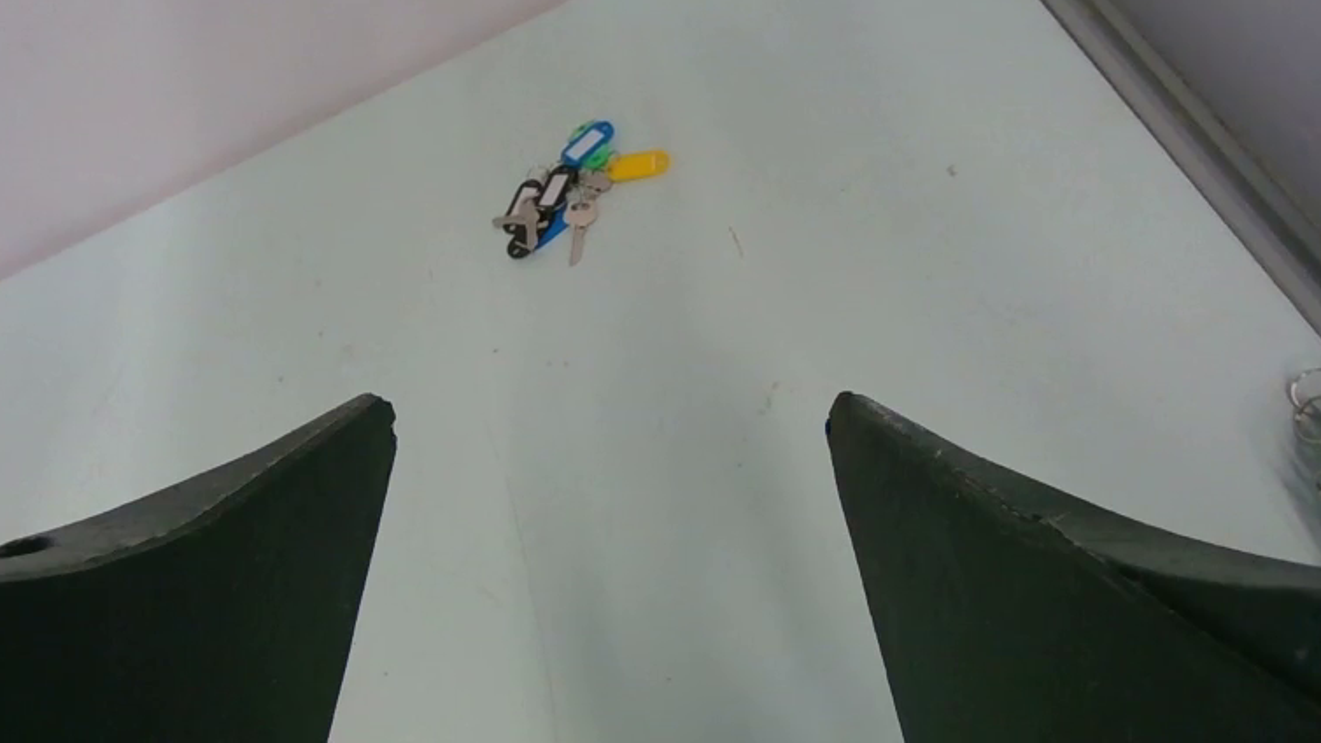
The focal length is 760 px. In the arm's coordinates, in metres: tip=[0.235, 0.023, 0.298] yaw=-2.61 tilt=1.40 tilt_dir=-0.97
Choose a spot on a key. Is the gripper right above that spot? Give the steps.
Key: pixel (584, 209)
Going straight down, the gripper lands at: (828, 613)
Error right in the picture ≈ -0.136 m
Error up in the picture ≈ 0.286 m
Picture right, in the arm's axes = (cos(yaw), sin(yaw)) = (cos(-2.61), sin(-2.61)) = (-0.862, -0.507)
Picture up, in the arm's axes = (-sin(yaw), cos(yaw)) = (0.507, -0.862)
Move = error right × picture right + error up × picture up = -0.136 × (-0.862, -0.507) + 0.286 × (0.507, -0.862) = (0.262, -0.178) m
New position = tip + move = (0.235, 0.023) + (0.262, -0.178) = (0.497, -0.155) m
Length of the move = √(0.262² + (-0.178)²) = 0.317 m
Lined up (within 0.02 m)? 0.317 ≥ 0.02, so no
